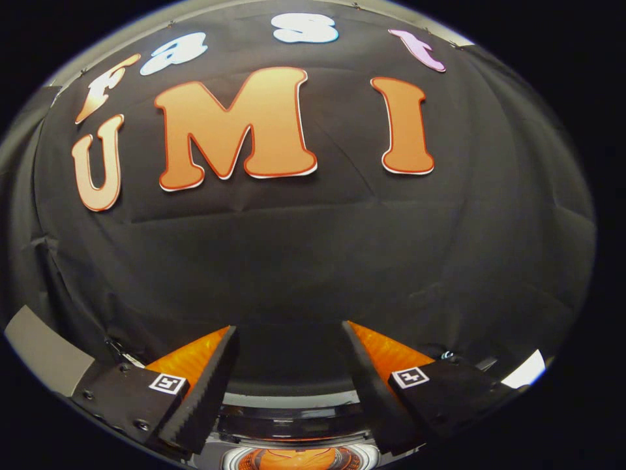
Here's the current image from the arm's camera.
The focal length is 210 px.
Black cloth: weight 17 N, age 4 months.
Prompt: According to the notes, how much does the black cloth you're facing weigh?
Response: 17 N

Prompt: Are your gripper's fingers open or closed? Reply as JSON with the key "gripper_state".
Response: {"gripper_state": "open"}

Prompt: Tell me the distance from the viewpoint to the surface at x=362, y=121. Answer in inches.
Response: 15.9

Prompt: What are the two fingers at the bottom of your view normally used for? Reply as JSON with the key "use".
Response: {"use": "gripping and holding objects"}

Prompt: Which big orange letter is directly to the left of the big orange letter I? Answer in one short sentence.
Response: The big orange letter M is directly to the left of the I.

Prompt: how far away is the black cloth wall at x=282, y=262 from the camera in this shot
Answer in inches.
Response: 19.3

